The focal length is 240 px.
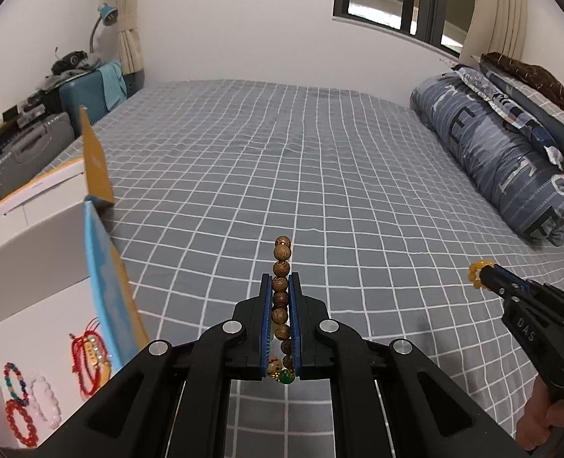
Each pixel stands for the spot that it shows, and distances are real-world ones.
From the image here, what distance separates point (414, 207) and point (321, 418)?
458 mm

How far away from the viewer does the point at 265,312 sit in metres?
0.087

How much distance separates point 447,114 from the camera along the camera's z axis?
688 millimetres

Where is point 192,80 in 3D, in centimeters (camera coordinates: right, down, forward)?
(-45.1, -75.3, 96.7)

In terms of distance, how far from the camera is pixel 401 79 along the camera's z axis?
88.5cm

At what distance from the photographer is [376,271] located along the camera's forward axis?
32.6 centimetres

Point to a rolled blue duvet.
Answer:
(504,158)

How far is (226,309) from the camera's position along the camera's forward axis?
0.866 feet

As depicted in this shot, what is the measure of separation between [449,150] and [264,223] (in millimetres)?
875

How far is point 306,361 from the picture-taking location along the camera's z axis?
62 millimetres

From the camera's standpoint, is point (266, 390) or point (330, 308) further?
point (330, 308)

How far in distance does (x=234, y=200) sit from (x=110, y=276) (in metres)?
0.268

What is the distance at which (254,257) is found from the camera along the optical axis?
1.078 ft

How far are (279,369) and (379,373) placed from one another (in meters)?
0.050

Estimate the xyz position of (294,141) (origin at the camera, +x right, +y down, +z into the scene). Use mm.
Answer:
(36, -252, 647)

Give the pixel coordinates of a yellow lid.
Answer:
(95, 165)

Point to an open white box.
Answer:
[49,319]

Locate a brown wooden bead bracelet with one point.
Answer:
[281, 277]

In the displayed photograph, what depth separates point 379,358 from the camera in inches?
2.49

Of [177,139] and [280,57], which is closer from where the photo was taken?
[177,139]

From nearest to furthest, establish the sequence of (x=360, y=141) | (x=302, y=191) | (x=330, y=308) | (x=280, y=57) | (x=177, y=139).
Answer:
(x=330, y=308) < (x=302, y=191) < (x=177, y=139) < (x=360, y=141) < (x=280, y=57)
